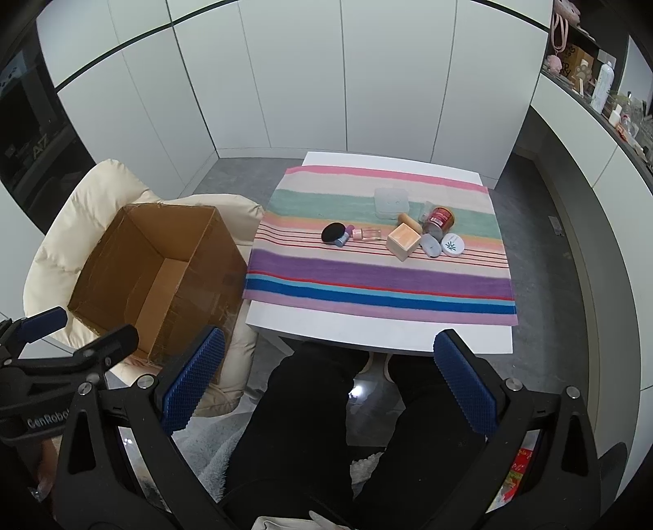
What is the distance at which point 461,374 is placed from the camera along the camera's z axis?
80 mm

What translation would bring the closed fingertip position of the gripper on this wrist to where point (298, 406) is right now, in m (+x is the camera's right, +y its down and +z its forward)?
(-0.044, 0.180, 0.189)

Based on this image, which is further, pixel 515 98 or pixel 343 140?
pixel 343 140

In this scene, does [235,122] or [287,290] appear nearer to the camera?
[287,290]

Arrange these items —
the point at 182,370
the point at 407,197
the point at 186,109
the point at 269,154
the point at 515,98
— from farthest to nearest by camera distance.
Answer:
the point at 269,154
the point at 186,109
the point at 515,98
the point at 407,197
the point at 182,370

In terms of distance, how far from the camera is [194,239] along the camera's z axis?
0.485 m

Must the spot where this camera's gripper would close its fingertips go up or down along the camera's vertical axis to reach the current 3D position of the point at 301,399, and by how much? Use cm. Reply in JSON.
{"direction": "down", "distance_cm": 17.6}

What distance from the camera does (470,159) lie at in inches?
44.37

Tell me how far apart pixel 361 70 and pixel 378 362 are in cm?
121.5

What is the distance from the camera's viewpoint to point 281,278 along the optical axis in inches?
19.84

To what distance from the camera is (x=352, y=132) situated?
120.3 cm

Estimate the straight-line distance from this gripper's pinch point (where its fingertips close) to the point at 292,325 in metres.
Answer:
0.343

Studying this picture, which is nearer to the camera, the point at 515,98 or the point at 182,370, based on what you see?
the point at 182,370

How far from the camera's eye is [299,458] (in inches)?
9.01

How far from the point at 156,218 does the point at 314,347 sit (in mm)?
428

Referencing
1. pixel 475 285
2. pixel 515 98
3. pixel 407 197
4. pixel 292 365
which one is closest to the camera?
pixel 292 365

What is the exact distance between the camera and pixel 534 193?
1.211 meters

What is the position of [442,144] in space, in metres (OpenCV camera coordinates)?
(0.596, -0.586, 1.113)

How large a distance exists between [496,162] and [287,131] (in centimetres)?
118.3

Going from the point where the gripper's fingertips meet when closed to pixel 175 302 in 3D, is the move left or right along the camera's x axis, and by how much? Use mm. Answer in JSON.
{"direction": "left", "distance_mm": 214}

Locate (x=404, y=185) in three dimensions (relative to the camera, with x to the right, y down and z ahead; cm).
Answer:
(20.4, -19.3, 63.0)

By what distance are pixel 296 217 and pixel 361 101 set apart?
2.700 ft

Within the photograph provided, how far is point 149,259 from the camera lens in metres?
0.542

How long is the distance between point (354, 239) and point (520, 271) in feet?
3.156

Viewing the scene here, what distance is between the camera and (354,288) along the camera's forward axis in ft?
1.590

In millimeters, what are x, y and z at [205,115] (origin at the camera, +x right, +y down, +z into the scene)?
(-760, -884, 1239)

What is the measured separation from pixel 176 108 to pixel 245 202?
3.471 feet
